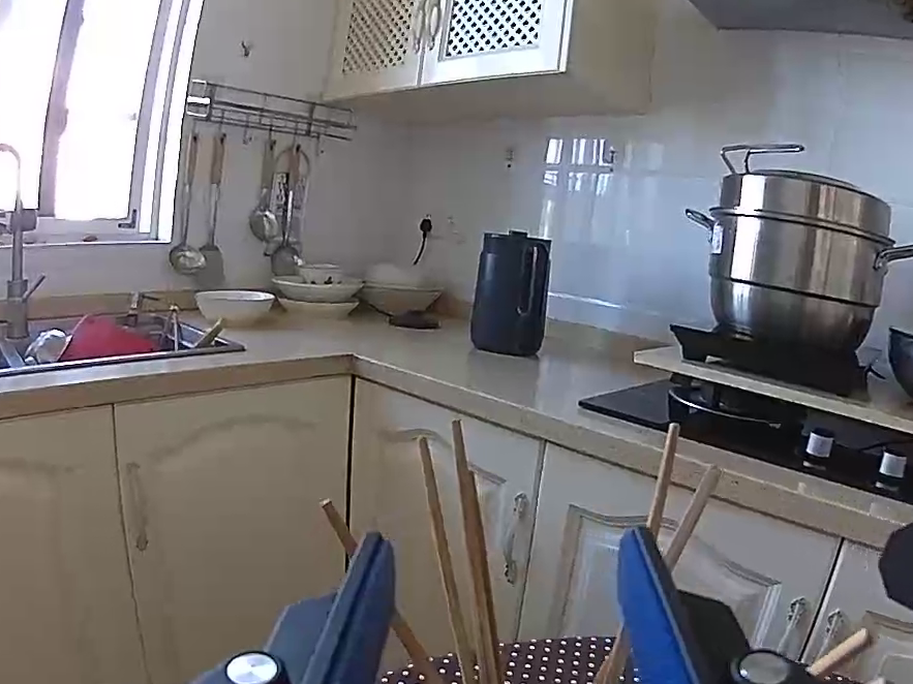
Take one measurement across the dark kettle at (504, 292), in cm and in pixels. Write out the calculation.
Actual span ≈ 13.8 cm
Opposite edges: (474, 289), (547, 297)
Span in pixels = √((547 − 474)² + (297 − 289)²) = 73 px
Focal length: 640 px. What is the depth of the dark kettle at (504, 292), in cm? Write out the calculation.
Distance from the camera = focal length × actual span ÷ span in pixels = 640 × 13.8 ÷ 73 = 121.0 cm
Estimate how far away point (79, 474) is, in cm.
71.5
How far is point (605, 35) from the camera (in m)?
1.095
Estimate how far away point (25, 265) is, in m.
1.007
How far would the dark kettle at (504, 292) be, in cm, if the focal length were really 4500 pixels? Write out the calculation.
Distance from the camera = focal length × actual span ÷ span in pixels = 4500 × 13.8 ÷ 73 = 850.7 cm
